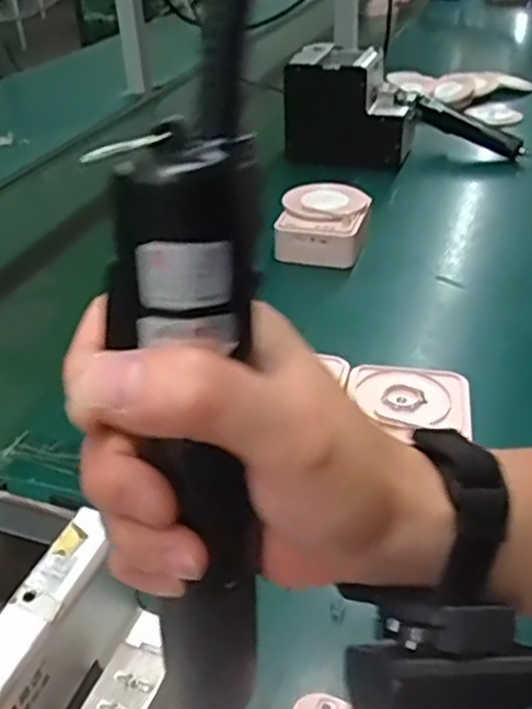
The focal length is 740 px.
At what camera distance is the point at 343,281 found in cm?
84.9

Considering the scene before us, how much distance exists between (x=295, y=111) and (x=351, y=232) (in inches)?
14.63

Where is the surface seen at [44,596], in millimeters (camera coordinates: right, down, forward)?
(-91, 99, 299)

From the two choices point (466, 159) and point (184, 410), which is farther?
point (466, 159)

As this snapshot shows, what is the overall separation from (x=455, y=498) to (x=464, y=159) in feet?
3.511

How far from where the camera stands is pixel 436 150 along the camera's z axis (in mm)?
1209

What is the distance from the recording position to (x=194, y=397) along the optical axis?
177mm

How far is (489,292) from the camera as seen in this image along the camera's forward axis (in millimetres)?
807

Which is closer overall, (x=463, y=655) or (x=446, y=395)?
(x=463, y=655)

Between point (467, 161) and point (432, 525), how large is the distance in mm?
1087

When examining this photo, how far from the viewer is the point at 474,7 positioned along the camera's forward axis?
97.50 inches

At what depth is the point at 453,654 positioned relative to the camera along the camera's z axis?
22.9cm

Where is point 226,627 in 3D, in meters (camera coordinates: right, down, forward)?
(-0.014, 0.095, 0.252)

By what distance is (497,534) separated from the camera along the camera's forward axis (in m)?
0.240

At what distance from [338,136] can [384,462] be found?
3.155 ft

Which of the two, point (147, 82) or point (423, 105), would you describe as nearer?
point (423, 105)

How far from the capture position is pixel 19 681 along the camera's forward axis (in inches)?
10.74

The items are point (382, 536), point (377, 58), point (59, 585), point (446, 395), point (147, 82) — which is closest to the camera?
point (382, 536)

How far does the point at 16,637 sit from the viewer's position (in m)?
0.283

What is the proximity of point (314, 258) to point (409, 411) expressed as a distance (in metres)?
0.336

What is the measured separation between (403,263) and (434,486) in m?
0.653

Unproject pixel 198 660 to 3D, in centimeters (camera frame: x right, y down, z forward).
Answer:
(-2.3, 10.5, 24.8)

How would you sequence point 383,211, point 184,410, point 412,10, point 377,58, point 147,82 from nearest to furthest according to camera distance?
1. point 184,410
2. point 383,211
3. point 377,58
4. point 147,82
5. point 412,10
